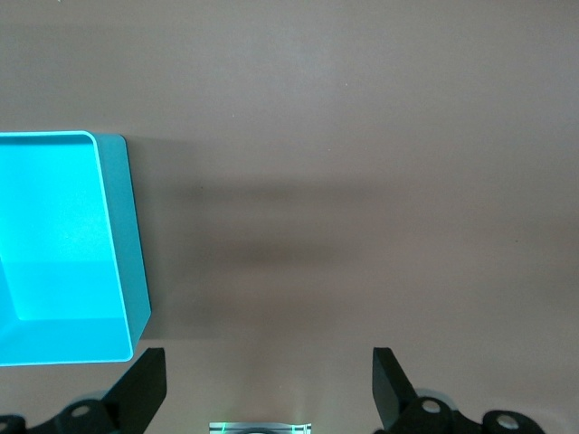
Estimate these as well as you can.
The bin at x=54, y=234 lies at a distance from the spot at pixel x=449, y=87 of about 0.634 metres.
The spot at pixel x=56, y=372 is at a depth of 0.621 metres.
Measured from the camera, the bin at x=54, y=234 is 0.545 metres away.
